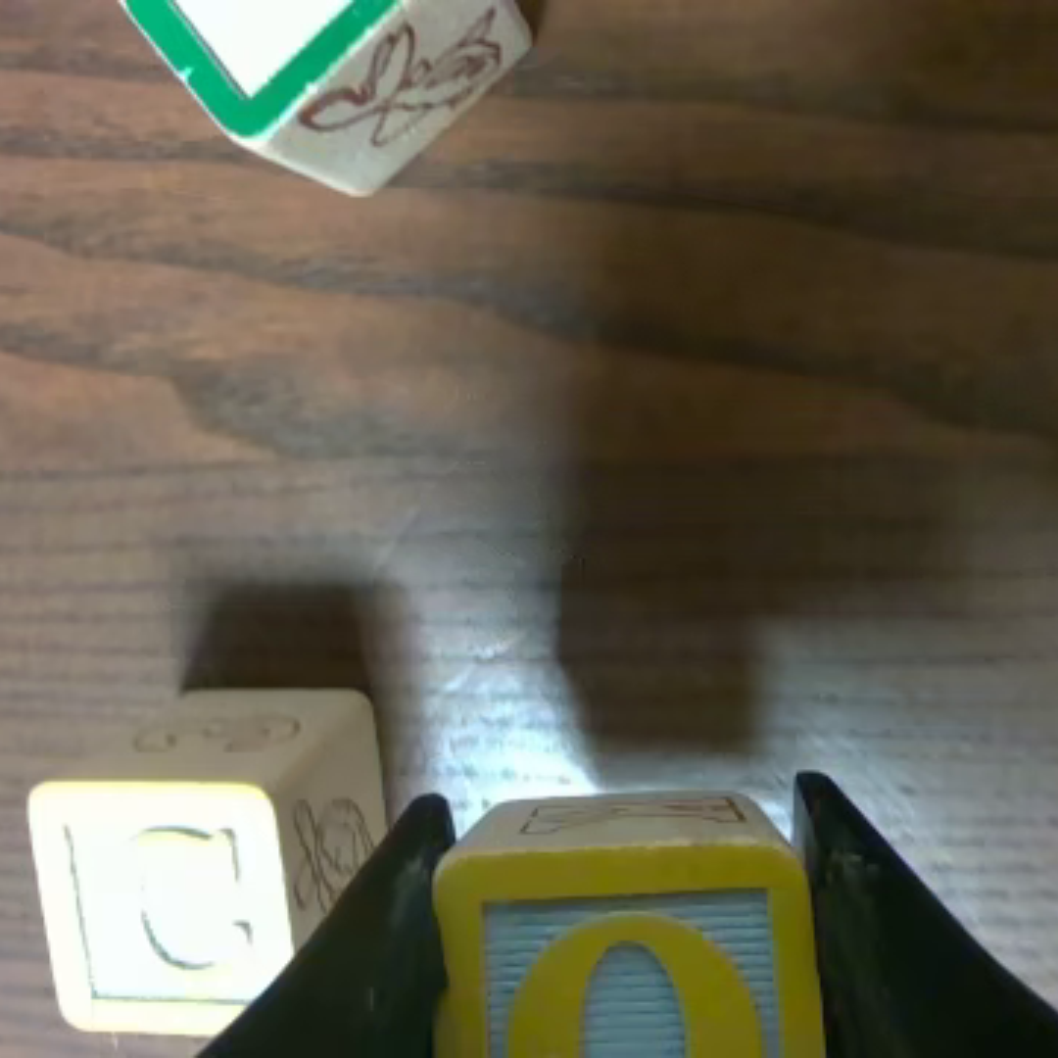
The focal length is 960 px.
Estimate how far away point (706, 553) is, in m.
0.120
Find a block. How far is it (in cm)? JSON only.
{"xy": [618, 900], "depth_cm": 7.5}
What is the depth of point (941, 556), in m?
0.116
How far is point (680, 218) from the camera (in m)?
0.114
